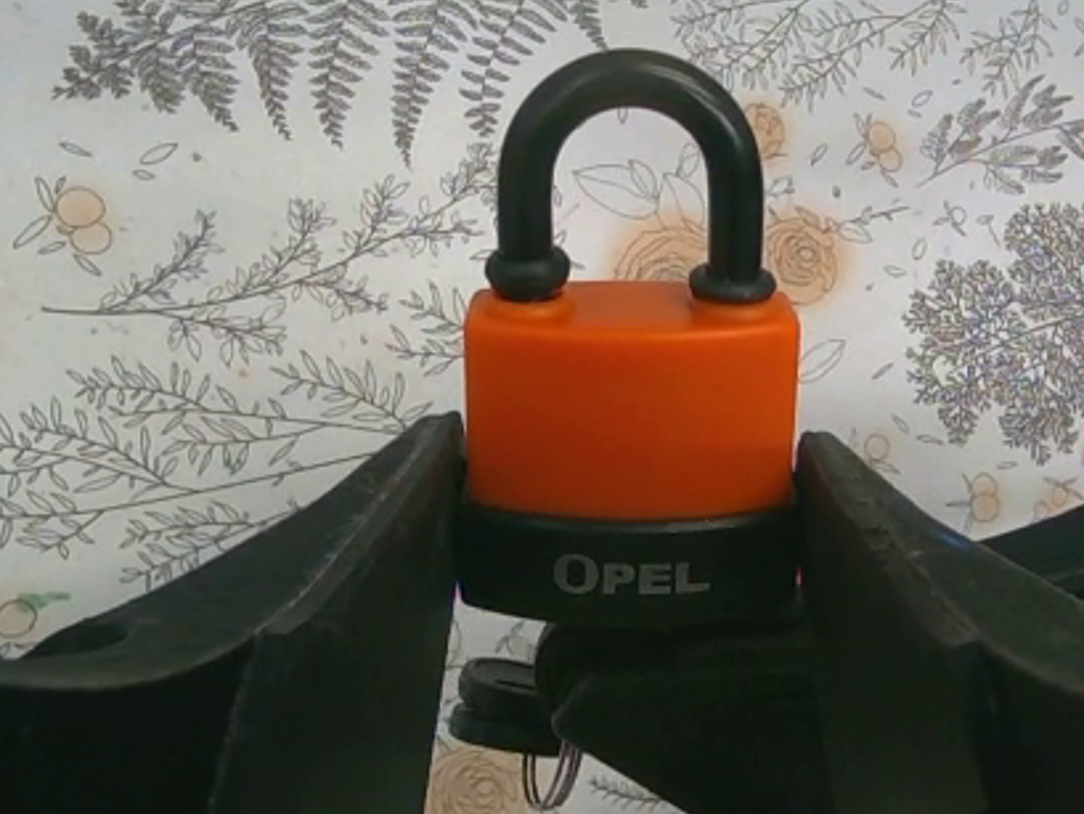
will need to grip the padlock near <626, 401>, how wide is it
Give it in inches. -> It's about 1.6 inches across.
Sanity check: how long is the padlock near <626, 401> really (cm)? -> Around 7.2 centimeters, longest side.
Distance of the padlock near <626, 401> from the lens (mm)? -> Close to 127 millimeters.
